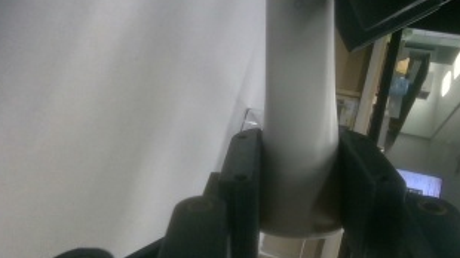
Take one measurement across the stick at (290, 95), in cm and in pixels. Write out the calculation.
Real size ≈ 1.7 cm
Edge pixels: (266, 95), (334, 95)
Size in pixels = 334 − 266 = 68 px
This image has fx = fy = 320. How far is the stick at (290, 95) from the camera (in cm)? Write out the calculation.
Depth = focal length × real size ÷ size in pixels = 320 × 1.7 ÷ 68 = 8.0 cm
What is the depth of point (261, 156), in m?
0.082
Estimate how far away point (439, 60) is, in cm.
373.0
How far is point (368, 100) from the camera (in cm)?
152.6
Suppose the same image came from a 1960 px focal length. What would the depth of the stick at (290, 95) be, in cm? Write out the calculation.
Depth = focal length × real size ÷ size in pixels = 1960 × 1.7 ÷ 68 = 49.0 cm
